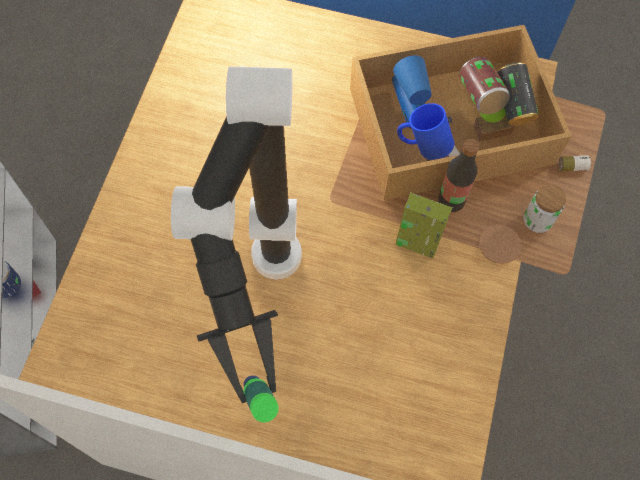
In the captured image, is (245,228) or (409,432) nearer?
(409,432)

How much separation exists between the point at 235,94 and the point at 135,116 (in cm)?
82.5

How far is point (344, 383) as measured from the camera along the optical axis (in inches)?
62.47

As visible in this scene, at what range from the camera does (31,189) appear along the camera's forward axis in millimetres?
2673

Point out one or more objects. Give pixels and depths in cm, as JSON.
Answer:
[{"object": "can", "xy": [484, 85], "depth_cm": 168.1}, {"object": "bottle", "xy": [460, 177], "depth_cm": 161.1}]

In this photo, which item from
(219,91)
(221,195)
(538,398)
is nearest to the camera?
(221,195)

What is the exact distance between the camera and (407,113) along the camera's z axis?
1.758 metres

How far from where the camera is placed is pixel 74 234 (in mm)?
2608

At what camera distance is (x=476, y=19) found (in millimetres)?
2097

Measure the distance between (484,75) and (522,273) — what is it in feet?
3.401

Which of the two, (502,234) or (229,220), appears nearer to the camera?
(229,220)

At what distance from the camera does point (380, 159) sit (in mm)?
1696

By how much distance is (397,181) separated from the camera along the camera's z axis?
5.528 ft

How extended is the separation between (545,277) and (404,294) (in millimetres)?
1058

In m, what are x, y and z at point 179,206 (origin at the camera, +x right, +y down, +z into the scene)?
(-0.207, -0.049, 1.180)

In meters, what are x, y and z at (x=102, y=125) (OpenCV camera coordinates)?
(-0.755, -0.398, 2.778)

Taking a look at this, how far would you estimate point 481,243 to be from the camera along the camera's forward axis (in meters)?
1.710

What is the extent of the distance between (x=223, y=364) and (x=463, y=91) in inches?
37.73
